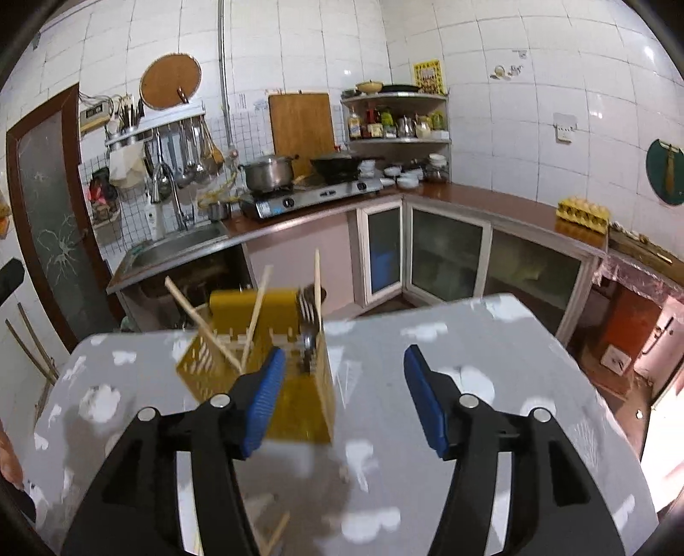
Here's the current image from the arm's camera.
Please tell me the depth of point (524, 97) as seen from the camera. I need it in cm. Reply in plain English.
Answer: 98.5 cm, roughly.
Give the depth of the fork located at (305, 312) relative to the camera. I need it in cm. Reply in plain English.
Answer: Looks like 26.6 cm.
How far is point (378, 335) located from point (524, 97) in cm? Reply in plain English.
Answer: About 164.7 cm.
quick check: point (370, 138) or point (374, 438) closer to cam? Reply in plain English.
Answer: Looks like point (374, 438).
